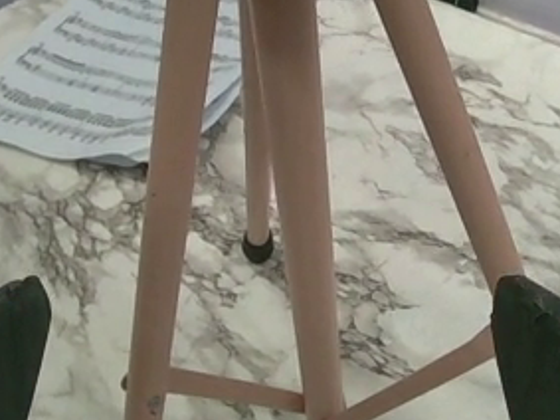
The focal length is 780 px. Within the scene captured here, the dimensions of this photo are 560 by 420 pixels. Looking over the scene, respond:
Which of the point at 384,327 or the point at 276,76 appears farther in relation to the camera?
the point at 384,327

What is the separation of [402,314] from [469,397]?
64 millimetres

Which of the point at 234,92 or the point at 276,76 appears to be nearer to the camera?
the point at 276,76

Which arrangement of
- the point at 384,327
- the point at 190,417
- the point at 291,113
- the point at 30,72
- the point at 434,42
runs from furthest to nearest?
the point at 30,72, the point at 384,327, the point at 190,417, the point at 291,113, the point at 434,42

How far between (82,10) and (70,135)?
0.575 feet

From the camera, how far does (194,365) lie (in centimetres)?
44.2

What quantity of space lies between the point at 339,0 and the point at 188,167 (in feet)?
1.708

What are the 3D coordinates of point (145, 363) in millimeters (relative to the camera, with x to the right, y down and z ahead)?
(-43, 49, 249)

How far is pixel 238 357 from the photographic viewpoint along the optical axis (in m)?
0.444

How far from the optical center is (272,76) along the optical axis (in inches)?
8.96

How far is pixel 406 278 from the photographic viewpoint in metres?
0.472

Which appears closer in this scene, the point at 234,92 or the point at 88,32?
the point at 234,92

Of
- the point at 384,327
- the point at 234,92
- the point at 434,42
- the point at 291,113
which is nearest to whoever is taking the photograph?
the point at 434,42

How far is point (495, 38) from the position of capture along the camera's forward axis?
636 mm

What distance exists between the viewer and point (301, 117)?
23.9cm

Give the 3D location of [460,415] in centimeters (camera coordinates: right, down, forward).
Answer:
(9.5, 10.7, 40.6)

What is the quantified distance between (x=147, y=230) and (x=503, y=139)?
0.383m

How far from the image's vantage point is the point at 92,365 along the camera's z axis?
1.473 feet

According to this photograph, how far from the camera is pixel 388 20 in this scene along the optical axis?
0.674 feet

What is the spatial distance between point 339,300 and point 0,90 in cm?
35.4

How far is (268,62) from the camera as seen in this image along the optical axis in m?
0.225

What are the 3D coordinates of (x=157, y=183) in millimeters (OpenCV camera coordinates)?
(-34, -8, 218)

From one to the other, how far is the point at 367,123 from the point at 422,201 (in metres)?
0.089
